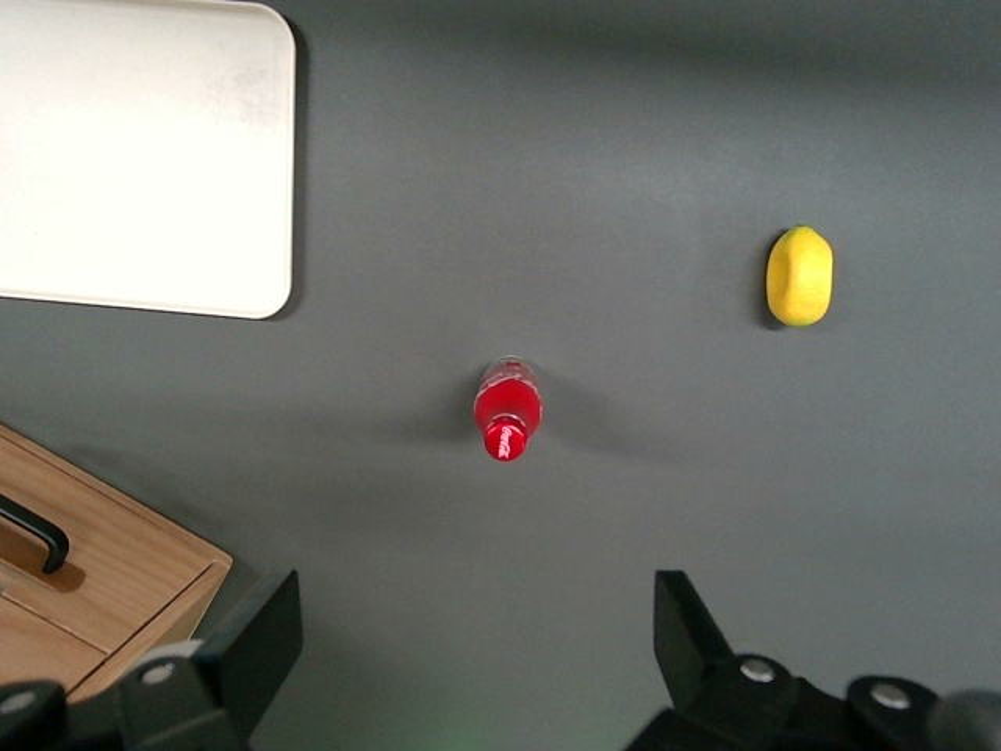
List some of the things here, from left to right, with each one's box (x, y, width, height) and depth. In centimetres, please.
1. white tray: [0, 0, 296, 318]; 54.1 cm
2. wooden drawer box: [0, 426, 231, 273]; 51.6 cm
3. red bottle: [474, 357, 69, 105]; 42.9 cm
4. yellow lemon: [766, 225, 68, 102]; 50.1 cm

